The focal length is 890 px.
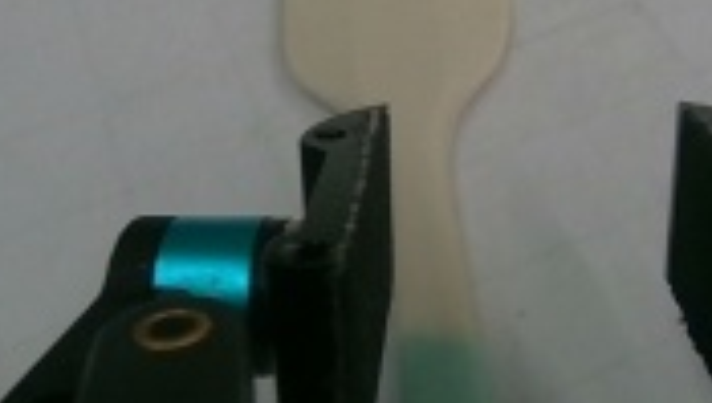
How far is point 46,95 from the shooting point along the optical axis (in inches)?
6.23

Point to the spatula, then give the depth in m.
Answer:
(396, 2), 0.162 m

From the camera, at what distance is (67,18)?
169 millimetres

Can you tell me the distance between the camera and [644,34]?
152 mm

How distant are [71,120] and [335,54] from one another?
0.05 meters

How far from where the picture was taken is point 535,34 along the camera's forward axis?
15.5cm

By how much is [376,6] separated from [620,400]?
8.3 cm

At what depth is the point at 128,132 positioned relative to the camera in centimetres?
15.2

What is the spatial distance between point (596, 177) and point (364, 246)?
66 millimetres

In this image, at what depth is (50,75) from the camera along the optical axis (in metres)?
0.16

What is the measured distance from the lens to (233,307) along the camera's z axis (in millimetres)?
72

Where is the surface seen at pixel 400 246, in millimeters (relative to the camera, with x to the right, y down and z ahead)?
(7, 7, 133)

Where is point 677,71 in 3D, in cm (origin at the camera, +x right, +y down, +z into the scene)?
(5.5, -2.2, 14.6)

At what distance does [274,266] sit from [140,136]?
84 millimetres

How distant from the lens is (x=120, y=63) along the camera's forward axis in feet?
0.53
